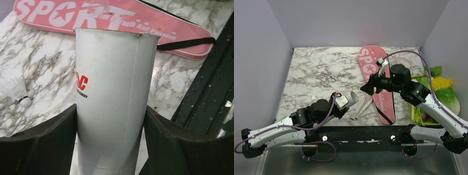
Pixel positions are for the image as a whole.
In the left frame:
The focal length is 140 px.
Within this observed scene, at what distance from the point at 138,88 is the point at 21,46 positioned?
543 millimetres

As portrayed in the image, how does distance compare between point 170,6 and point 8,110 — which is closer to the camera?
point 8,110

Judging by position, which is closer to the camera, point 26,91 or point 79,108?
point 79,108

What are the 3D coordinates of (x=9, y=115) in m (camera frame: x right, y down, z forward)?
(-0.310, 0.077, 0.405)

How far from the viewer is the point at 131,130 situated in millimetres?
111

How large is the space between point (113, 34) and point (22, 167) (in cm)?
7.9

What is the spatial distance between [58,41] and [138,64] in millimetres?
454

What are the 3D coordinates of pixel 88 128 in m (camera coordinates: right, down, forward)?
(-0.023, 0.030, 0.111)

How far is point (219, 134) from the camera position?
0.992ft

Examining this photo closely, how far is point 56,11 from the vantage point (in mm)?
471

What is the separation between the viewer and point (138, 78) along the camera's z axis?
0.317 ft

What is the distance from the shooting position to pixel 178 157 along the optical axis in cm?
6.4

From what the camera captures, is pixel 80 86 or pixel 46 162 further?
pixel 80 86

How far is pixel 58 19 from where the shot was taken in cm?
45.2

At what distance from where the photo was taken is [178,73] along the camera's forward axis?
0.36 meters

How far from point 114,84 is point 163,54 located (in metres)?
0.33

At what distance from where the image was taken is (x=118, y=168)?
121 millimetres
